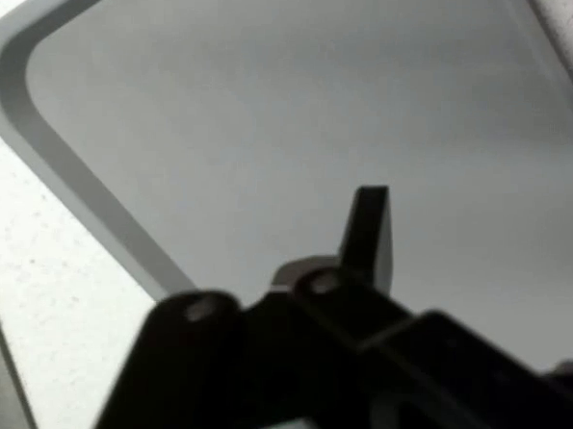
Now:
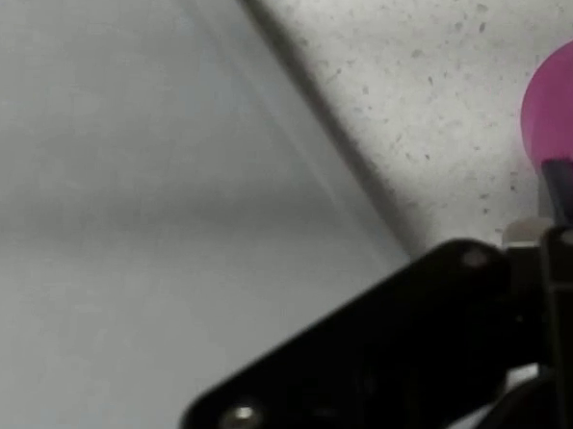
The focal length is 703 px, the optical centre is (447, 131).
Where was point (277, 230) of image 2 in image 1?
[493, 75]
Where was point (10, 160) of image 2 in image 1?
[340, 25]
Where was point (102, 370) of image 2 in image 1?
[380, 163]
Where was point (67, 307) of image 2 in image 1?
[364, 120]
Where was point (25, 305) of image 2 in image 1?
[340, 118]
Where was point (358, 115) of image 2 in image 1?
[548, 0]
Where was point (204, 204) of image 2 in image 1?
[449, 56]
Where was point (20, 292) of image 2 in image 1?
[338, 110]
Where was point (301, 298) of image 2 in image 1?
[505, 122]
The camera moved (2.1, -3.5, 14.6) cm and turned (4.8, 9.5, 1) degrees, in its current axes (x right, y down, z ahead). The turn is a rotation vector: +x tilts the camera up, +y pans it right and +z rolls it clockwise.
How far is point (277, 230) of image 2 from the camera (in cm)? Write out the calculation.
Same point in image 1: (493, 75)
Lens distortion: small
Corrected for the turn = (493, 75) rotated by (-4.8, -9.5, -1) degrees = (376, 134)
Shift in x = 376 - 277 = 99 px
Pixels from centre = 376 - 447 = -71 px
Depth = (focal length * move right - pixels from centre * move ahead) / shift = (703 * 2.1 - (-71) * 14.6) / 99 = (1476.3 - (-1036.6)) / 99 = 2512.9 / 99 = 25.4 cm
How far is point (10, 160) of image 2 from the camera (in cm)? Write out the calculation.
Same point in image 1: (340, 25)
Lens distortion: small
Corrected for the turn = (340, 25) rotated by (-4.8, -9.5, -1) degrees = (217, 85)
Shift in x = 217 - 10 = 207 px
Pixels from centre = 217 - 447 = -230 px
Depth = (focal length * move right - pixels from centre * move ahead) / shift = (703 * 2.1 - (-230) * 14.6) / 207 = (1476.3 - (-3358)) / 207 = 4834.3 / 207 = 23.4 cm
